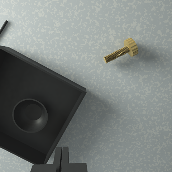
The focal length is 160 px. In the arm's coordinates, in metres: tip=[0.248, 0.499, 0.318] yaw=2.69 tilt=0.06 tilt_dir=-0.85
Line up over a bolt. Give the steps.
Bolt: at (128, 48)
Spot straight below the gripper: (74, 91)
Offset right in the image: about 0.114 m
Offset up in the image: about 0.092 m
Image right, in the arm's axes = (cos(yaw), sin(yaw)) = (cos(2.69), sin(2.69)) = (-0.900, 0.436)
Image up, in the arm's axes = (-sin(yaw), cos(yaw)) = (-0.436, -0.900)
Move = offset right * image right + offset up * image up = 0.114 * (-0.900, 0.436) + 0.092 * (-0.436, -0.900) = (-0.143, -0.033) m
New position = tip + move = (0.248, 0.499) + (-0.143, -0.033) = (0.105, 0.466) m
Distance to move = sqrt((-0.143)^2 + (-0.033)^2) = 0.147 m
Lined up to begin with (within 0.02 m)? 0.147 >= 0.02, so no
